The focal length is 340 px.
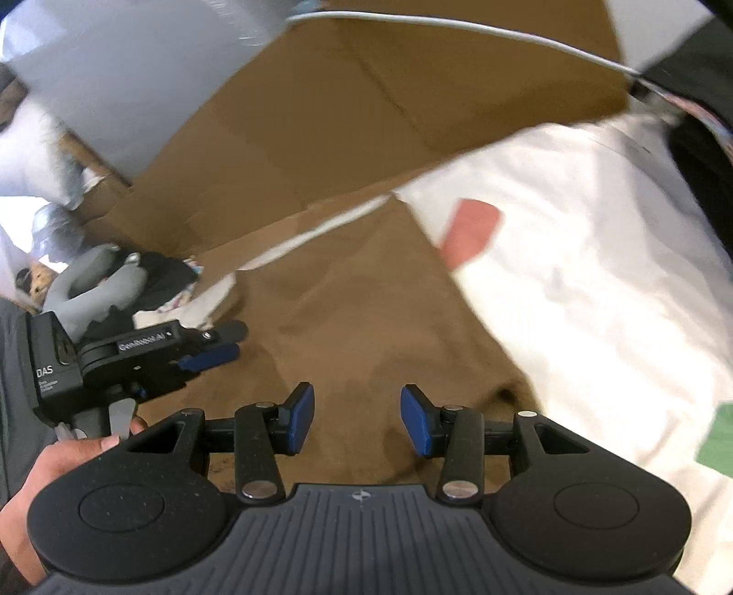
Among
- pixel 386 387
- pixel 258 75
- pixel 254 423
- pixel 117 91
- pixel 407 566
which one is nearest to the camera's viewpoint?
pixel 407 566

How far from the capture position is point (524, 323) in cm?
18.7

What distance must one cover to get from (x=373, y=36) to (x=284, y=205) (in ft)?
0.99

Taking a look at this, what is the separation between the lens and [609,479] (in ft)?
0.16

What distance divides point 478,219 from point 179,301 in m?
0.54

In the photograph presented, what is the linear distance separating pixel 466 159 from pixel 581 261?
0.17m

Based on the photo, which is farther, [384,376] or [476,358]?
[384,376]

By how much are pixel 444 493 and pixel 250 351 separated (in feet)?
0.98

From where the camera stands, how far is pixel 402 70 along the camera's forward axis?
0.877ft

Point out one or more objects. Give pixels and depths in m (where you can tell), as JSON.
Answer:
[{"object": "grey neck pillow", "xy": [92, 288]}, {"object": "white sheet", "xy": [596, 274], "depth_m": 0.171}]

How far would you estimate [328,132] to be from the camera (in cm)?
36.2

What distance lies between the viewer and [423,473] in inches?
6.74

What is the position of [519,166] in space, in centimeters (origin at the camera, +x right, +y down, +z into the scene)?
(13.0, -12.0, 24.8)

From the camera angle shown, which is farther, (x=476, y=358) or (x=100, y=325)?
(x=100, y=325)

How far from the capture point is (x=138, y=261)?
0.63 m

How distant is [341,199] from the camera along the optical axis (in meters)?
0.44

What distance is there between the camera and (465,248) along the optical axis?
0.25 m

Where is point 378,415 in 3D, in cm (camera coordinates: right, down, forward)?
(0.9, 6.7, 20.7)
